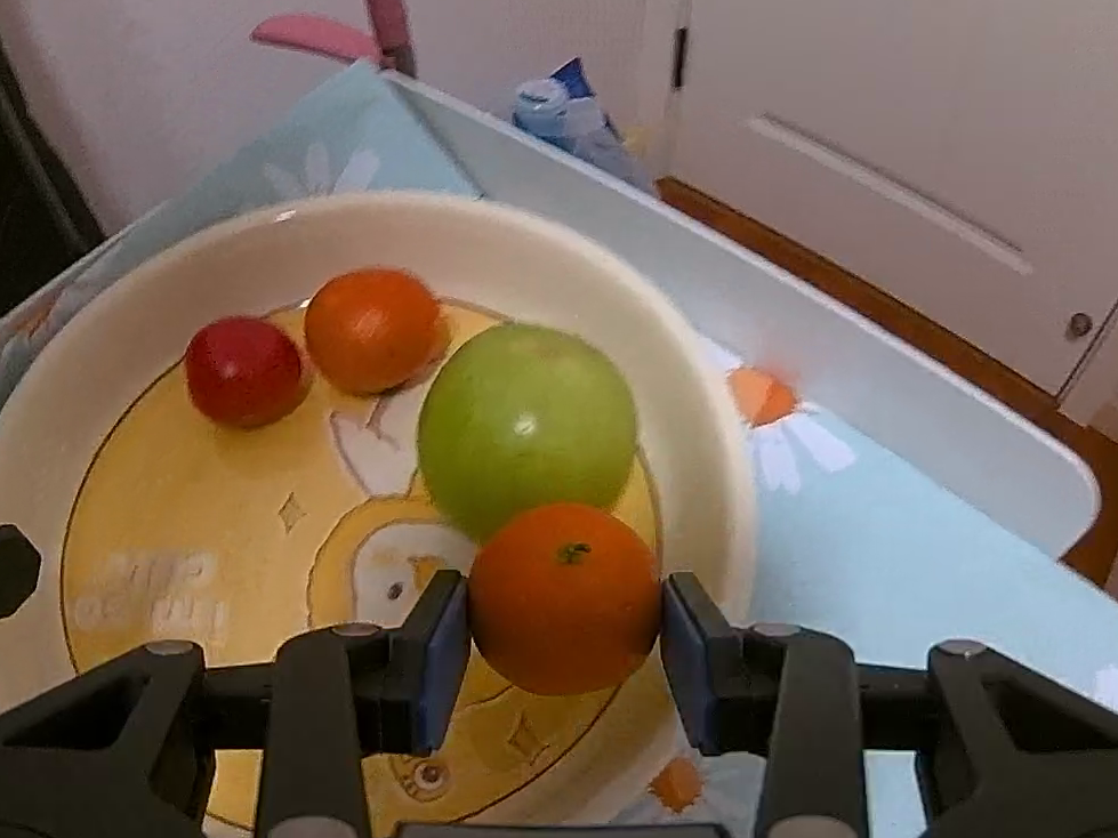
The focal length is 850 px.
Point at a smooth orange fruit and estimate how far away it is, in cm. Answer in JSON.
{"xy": [562, 587], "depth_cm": 12.9}
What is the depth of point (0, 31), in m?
0.52
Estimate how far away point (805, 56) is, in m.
1.11
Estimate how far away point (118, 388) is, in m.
0.23
